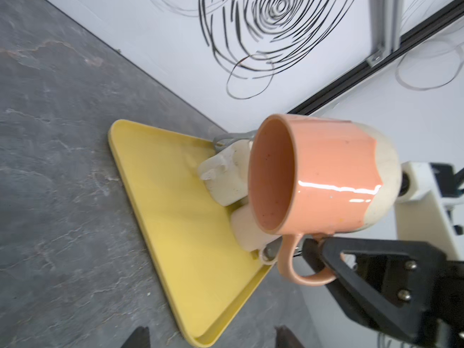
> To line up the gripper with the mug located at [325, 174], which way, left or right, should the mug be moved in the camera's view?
left
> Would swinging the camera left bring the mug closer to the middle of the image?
no
